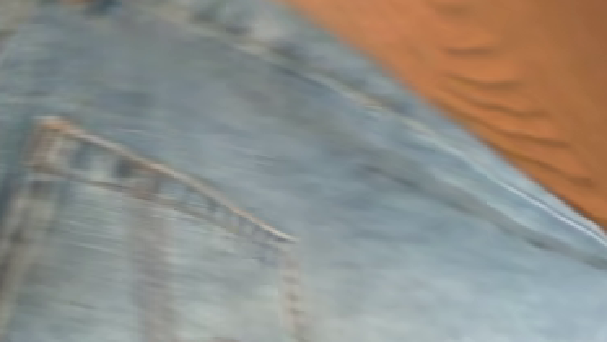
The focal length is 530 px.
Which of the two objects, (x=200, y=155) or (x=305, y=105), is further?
(x=305, y=105)

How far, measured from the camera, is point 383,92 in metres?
0.254

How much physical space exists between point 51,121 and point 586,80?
0.305 m

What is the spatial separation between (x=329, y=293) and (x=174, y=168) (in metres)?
0.104

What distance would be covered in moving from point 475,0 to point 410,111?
0.063 meters

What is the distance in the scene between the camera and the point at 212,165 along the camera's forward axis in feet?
0.691

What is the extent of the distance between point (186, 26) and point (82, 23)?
1.50 inches

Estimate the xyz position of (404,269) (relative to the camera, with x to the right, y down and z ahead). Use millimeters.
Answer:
(52, 52, 285)

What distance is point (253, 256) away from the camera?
0.753ft

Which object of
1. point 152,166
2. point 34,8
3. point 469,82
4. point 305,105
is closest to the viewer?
point 34,8

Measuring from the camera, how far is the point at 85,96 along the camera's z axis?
17.8cm

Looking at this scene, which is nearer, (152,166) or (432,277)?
(152,166)

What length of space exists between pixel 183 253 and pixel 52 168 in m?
0.062

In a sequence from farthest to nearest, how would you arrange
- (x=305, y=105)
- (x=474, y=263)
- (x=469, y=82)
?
(x=474, y=263)
(x=469, y=82)
(x=305, y=105)

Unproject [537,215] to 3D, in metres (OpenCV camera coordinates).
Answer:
(0.141, 0.028, 0.342)

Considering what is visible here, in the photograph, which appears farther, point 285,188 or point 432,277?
point 432,277

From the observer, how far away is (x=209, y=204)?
0.213 meters

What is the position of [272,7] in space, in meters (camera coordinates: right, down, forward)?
(-0.013, -0.064, 0.214)

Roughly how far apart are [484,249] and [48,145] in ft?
0.808

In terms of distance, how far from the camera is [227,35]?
0.205m

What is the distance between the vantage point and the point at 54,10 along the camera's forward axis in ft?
0.553

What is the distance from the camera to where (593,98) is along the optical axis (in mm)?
349

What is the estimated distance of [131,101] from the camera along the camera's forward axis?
0.188m
